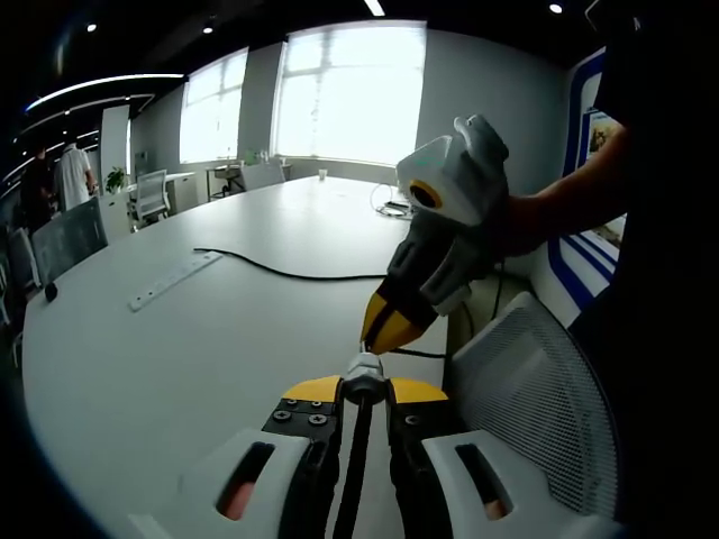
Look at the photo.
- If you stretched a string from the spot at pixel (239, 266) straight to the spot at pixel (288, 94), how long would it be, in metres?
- It comes to 2.891 metres.
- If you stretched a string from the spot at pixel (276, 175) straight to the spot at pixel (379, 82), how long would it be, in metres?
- It comes to 1.555 metres.
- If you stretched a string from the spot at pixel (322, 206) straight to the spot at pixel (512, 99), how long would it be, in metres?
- It comes to 2.162 metres.
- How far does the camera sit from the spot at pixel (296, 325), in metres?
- Its depth is about 0.381 metres.
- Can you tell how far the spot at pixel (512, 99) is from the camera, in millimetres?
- Its depth is about 1491 millimetres.
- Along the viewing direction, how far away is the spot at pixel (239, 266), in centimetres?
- Roughly 52.1 centimetres.
